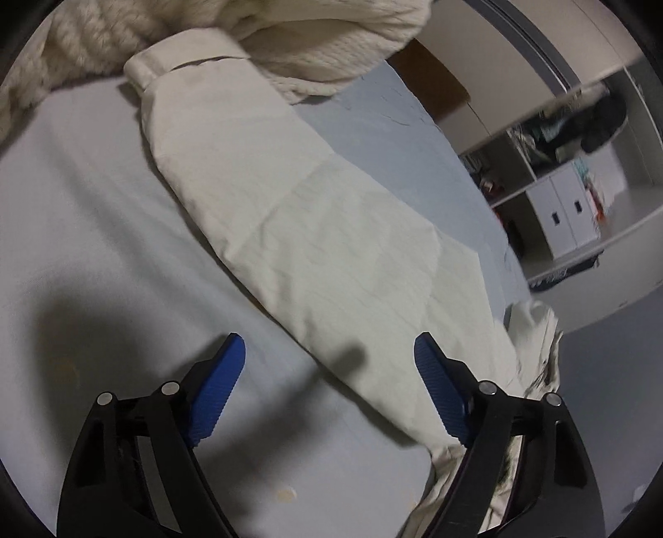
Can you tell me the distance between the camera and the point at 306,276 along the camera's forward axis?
0.150 m

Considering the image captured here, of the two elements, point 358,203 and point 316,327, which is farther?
point 358,203

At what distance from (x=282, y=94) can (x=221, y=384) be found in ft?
0.987

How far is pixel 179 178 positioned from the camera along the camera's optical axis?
0.389 feet

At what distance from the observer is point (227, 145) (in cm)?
14.5

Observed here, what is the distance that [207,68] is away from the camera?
133 millimetres

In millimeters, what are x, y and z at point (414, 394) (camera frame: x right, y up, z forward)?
(55, -81, 149)

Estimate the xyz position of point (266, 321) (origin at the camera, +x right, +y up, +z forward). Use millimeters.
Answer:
(-36, -28, 136)

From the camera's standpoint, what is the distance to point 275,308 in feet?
0.453

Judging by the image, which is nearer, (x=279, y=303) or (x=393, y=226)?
(x=279, y=303)

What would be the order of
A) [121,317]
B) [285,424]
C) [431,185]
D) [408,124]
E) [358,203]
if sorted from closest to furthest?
[121,317]
[285,424]
[358,203]
[431,185]
[408,124]

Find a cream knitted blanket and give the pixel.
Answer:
[316, 45]

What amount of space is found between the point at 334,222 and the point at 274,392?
0.380ft

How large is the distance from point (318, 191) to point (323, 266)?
6.0 centimetres

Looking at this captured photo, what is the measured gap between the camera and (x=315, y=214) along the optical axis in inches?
6.69

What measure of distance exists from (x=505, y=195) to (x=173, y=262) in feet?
5.529

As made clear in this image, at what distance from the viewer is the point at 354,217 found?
0.188m

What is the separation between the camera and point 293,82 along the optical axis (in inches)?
9.69
